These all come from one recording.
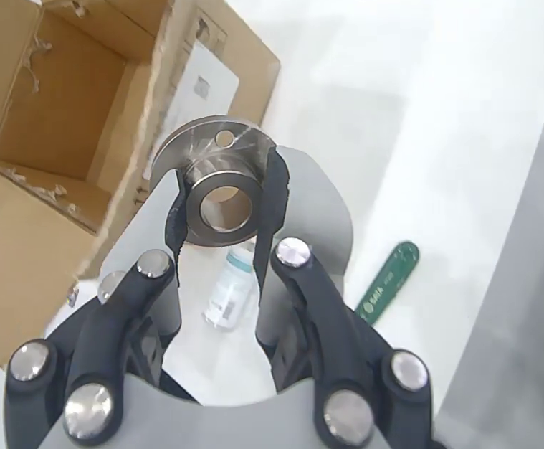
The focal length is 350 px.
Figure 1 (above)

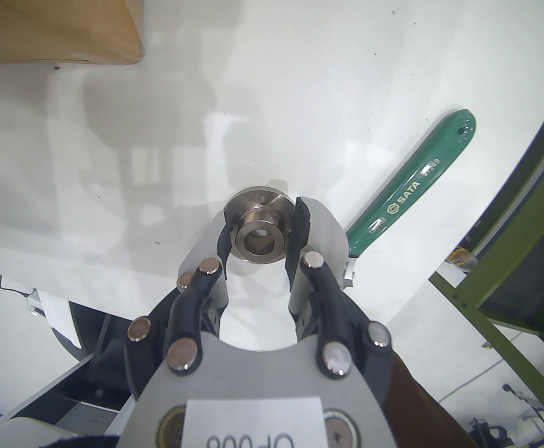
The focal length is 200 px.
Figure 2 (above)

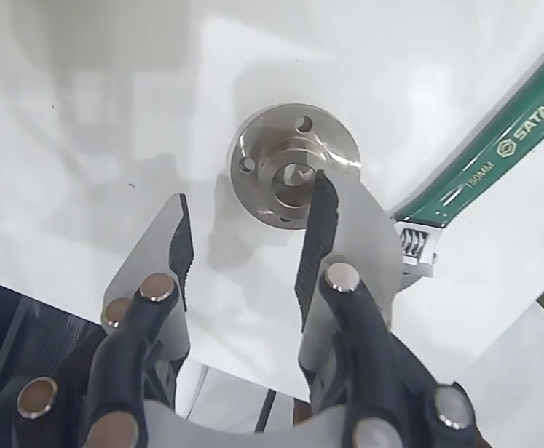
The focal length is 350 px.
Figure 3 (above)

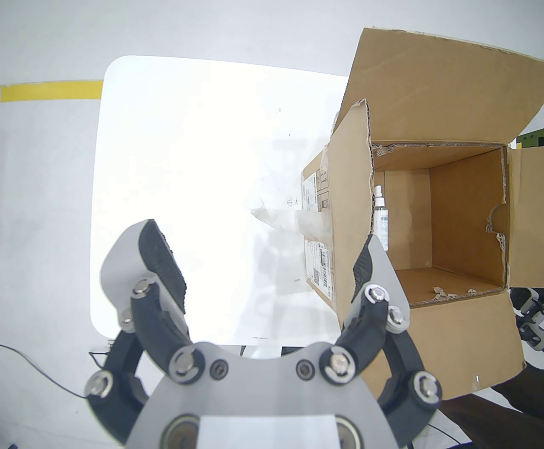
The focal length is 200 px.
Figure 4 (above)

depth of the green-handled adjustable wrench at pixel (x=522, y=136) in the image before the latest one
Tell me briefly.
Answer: Looks like 13.6 centimetres.
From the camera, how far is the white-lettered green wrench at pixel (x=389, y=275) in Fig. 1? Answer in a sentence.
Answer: The camera is 31.3 centimetres from the white-lettered green wrench at pixel (x=389, y=275) in Fig. 1.
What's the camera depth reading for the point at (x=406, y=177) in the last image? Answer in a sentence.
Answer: It's roughly 43.8 centimetres from the lens.
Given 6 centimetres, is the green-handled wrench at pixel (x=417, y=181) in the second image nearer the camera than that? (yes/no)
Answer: no
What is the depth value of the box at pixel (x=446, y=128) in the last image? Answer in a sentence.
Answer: I'd estimate 25.6 centimetres.
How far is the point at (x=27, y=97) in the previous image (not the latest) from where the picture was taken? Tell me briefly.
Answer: About 14.7 centimetres.
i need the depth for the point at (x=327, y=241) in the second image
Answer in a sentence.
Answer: I'd say 9.2 centimetres.
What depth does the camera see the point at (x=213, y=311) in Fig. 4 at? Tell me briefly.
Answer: About 42.3 centimetres.
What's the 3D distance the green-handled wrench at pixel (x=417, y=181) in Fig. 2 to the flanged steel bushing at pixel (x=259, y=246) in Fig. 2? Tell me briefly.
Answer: Roughly 10.1 centimetres in a straight line.
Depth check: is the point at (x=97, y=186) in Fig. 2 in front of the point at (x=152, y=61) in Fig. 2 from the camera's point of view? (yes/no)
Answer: no
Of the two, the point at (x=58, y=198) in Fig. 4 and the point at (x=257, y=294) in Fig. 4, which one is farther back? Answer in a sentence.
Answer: The point at (x=58, y=198) in Fig. 4, it's more distant.
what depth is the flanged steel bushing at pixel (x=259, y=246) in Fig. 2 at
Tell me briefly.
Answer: Roughly 12.2 centimetres.
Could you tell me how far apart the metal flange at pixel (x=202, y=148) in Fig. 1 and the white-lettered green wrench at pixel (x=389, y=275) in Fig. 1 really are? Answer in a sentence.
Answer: I get 23.7 centimetres.
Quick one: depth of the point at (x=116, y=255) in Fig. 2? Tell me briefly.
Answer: 15.6 centimetres.
